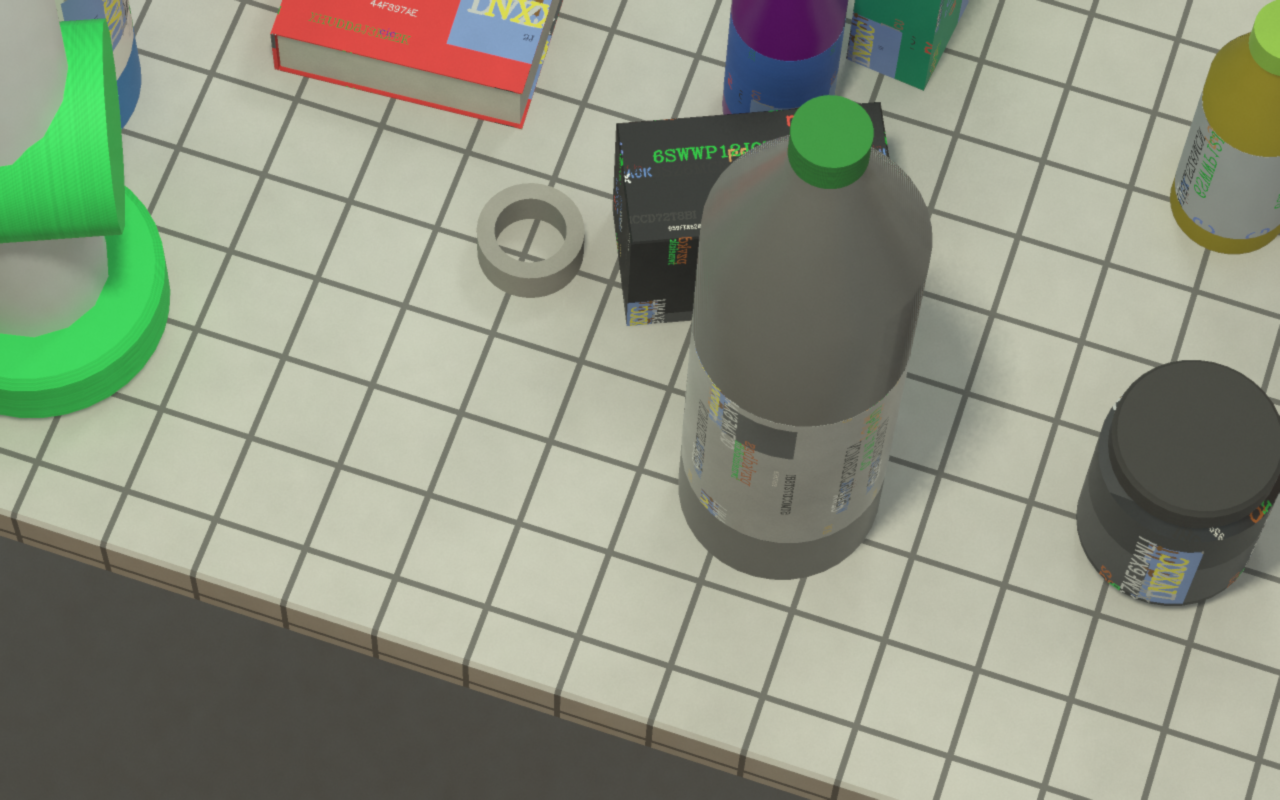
**how wide is the roll of tape near (537, 208), more than 0.03 m? Answer yes or no.**
Yes

**What's the as-the-crow-flies distance from the jar near (1180, 483) to the bottle near (800, 344)?**
0.2 m

**What's the camera depth reading for the jar near (1180, 483)?**
1.5 m

